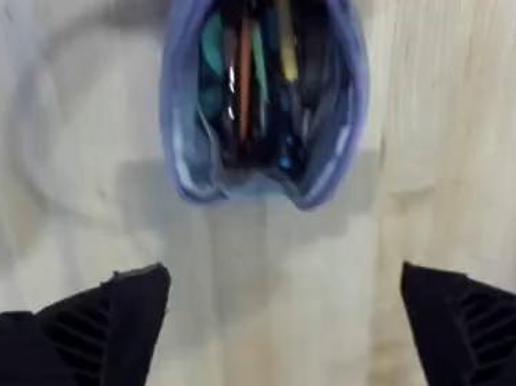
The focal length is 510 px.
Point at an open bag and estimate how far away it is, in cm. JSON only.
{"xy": [263, 96], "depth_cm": 31.5}
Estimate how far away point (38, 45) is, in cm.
31.9
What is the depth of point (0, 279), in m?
0.39
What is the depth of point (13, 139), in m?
0.34
